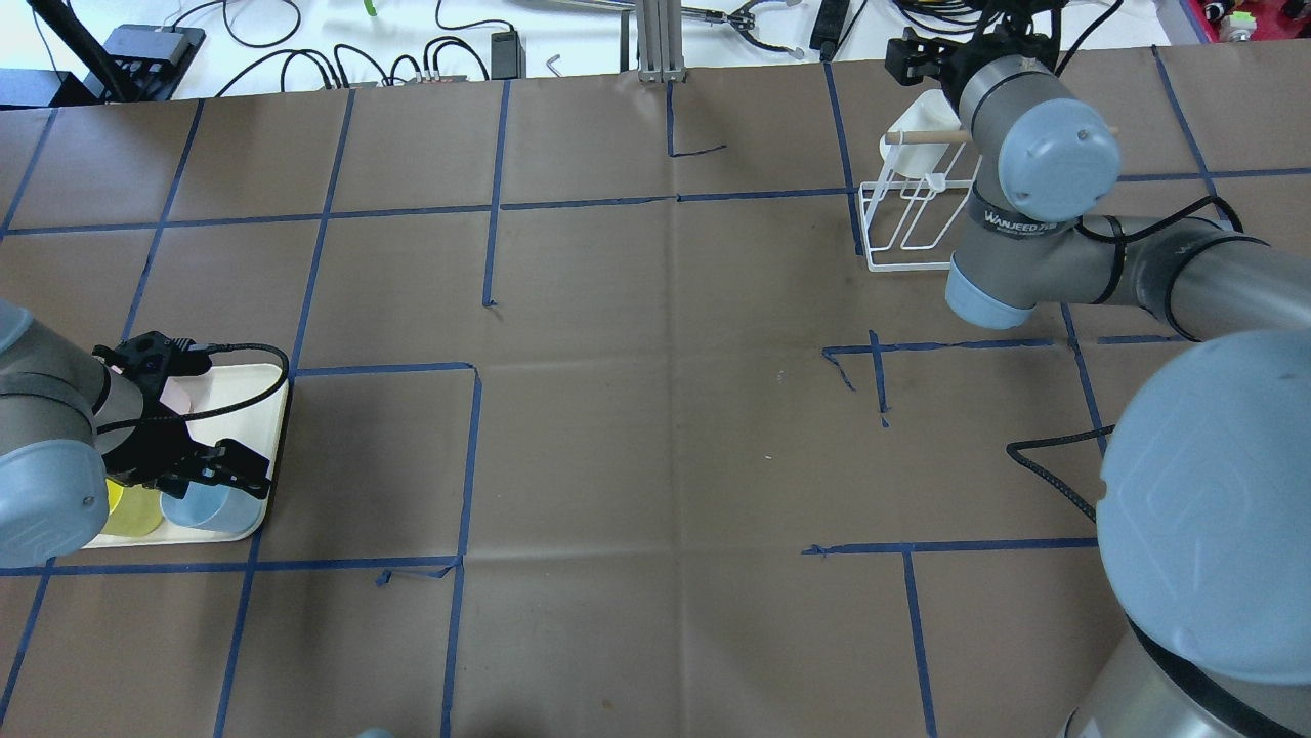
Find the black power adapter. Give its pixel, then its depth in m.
(507, 54), 1.206 m
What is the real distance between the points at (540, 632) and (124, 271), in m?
0.774
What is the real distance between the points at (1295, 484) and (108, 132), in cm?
141.8
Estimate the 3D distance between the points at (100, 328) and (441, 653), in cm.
65.1
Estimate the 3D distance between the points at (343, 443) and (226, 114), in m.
0.604
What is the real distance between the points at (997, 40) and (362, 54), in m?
1.047
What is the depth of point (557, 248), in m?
0.960
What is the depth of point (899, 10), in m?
1.210
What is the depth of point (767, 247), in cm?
94.3
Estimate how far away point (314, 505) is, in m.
0.831
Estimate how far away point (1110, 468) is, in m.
0.298
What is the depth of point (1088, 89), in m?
1.023
